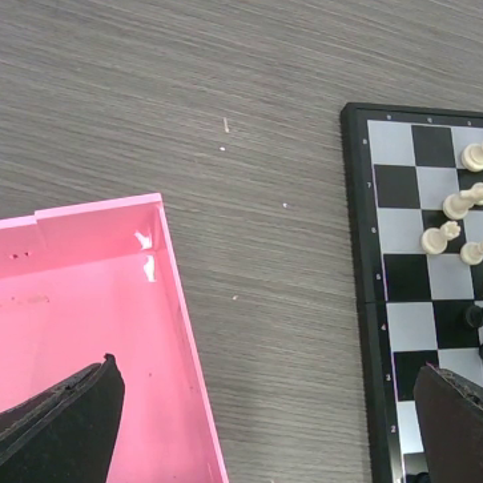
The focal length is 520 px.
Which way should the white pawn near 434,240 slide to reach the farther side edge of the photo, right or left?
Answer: Left
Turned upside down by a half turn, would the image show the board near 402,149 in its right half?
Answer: No
